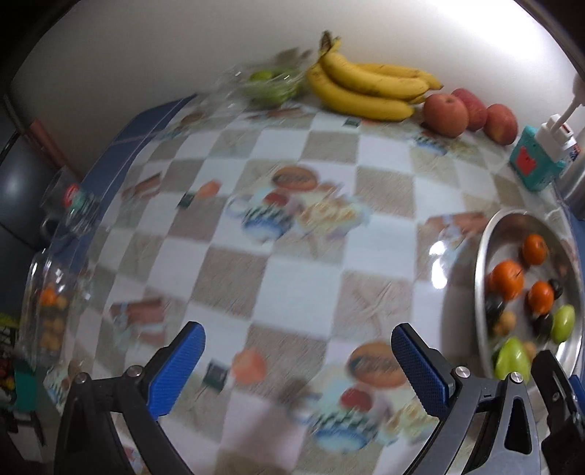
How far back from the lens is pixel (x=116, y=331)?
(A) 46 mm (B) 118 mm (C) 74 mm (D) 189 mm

D

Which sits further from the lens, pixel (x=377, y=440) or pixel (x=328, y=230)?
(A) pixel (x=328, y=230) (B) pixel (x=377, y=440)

A

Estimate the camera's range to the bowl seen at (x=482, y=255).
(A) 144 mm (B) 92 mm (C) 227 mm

A

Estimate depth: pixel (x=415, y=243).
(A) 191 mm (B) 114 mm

A

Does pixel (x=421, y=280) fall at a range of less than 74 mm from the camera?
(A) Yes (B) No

B

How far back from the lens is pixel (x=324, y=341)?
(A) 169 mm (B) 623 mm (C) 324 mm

A

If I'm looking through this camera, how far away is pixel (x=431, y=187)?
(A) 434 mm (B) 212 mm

B

